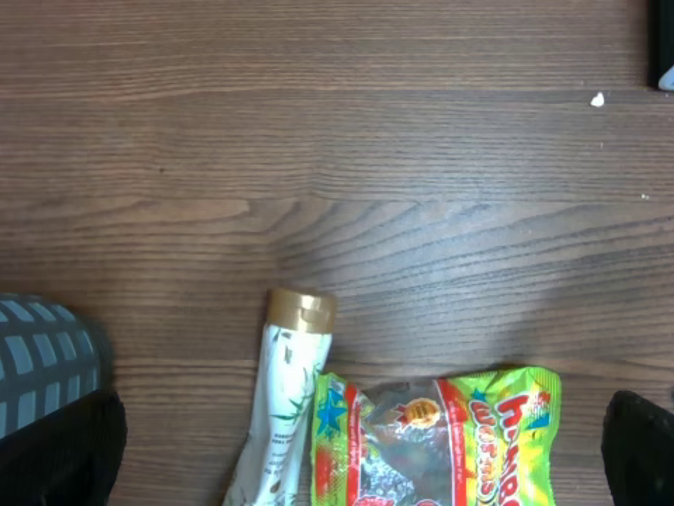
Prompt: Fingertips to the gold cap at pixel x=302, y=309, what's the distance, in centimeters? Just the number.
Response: 21.0

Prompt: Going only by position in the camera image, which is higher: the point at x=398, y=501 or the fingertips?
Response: the fingertips

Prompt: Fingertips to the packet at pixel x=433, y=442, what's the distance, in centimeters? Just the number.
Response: 23.5

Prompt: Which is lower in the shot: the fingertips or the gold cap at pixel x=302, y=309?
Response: the fingertips

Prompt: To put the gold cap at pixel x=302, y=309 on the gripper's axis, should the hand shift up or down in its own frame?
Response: down

